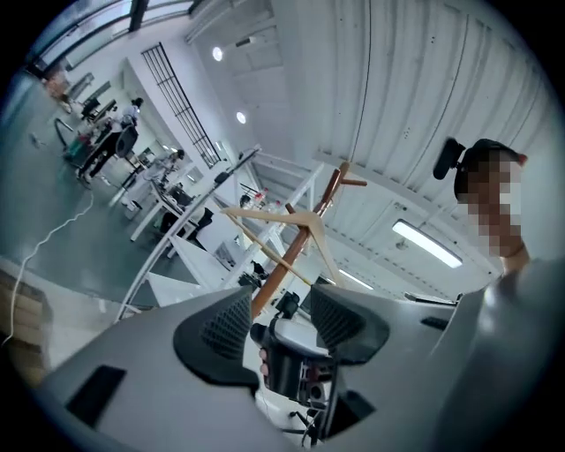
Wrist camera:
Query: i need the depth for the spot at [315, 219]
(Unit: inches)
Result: That's 13.5 inches.
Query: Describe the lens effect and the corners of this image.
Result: The image has strong fisheye distortion, and its corners are dark.
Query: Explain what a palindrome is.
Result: A palindrome is a word or phrase that reads the same forwards and backwards.
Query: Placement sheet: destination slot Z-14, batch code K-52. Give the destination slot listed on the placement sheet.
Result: Slot Z-14
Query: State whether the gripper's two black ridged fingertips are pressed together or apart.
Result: The two black ridged fingertips are apart, with a gap between them.
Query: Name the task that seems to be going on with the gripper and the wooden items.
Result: Handling a hanger at a wooden rack
